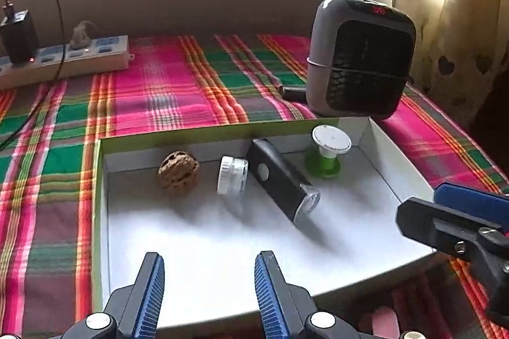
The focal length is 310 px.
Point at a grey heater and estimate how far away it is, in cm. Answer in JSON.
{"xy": [362, 59], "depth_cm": 26.6}
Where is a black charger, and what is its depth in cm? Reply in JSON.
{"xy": [19, 36], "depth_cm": 32.8}
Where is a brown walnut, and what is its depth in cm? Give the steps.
Pixel: (178, 172)
Edges: (167, 191), (191, 154)
Size in pixels = sqrt((191 - 167)^2 + (191 - 154)^2) = 44 px
Actual size ≈ 3.1 cm
Distance from the camera = focal length * actual size / size in pixels = 310 * 3.1 / 44 = 21.8 cm
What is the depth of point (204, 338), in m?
0.146
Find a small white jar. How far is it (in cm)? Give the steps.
Pixel: (232, 175)
Edges: (229, 195), (235, 158)
Size in pixels = sqrt((235 - 229)^2 + (195 - 158)^2) = 37 px
Actual size ≈ 2.6 cm
Distance from the camera = focal length * actual size / size in pixels = 310 * 2.6 / 37 = 21.8 cm
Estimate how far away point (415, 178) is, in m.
0.215
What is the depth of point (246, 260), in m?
0.194
